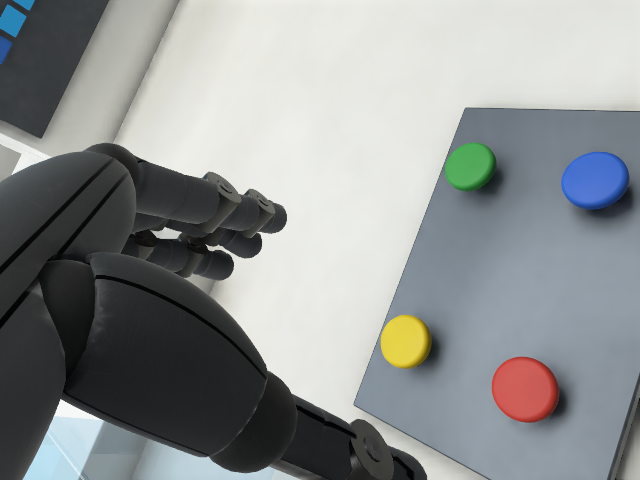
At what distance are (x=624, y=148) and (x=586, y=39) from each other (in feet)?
0.430

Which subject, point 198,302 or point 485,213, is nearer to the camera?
point 198,302

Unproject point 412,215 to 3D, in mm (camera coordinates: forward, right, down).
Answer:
(505, 92, -24)

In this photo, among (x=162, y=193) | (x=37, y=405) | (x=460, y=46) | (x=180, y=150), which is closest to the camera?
(x=37, y=405)

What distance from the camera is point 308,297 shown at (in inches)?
21.68

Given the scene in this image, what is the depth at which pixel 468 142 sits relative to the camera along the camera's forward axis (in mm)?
473

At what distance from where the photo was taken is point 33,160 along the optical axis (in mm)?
1224

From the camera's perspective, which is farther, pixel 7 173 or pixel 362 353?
pixel 7 173

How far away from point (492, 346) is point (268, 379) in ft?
1.110

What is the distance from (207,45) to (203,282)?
46.8 centimetres

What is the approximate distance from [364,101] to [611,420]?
414 millimetres

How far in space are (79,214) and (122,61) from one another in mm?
1000

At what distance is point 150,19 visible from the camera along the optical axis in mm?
989

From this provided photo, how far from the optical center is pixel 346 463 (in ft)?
0.339

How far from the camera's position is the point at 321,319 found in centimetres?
53.0

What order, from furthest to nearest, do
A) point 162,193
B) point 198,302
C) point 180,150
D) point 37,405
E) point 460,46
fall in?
point 180,150
point 460,46
point 162,193
point 198,302
point 37,405

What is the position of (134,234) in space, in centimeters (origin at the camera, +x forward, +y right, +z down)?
(15.9, -5.8, -0.2)

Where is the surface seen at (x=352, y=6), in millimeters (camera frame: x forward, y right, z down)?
(678, 43, -312)

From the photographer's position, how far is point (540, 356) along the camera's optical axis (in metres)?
0.373

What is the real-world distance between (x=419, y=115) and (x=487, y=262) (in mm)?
198

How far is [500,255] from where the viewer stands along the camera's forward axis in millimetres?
417

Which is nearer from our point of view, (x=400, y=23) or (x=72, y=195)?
(x=72, y=195)

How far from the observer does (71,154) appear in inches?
4.09
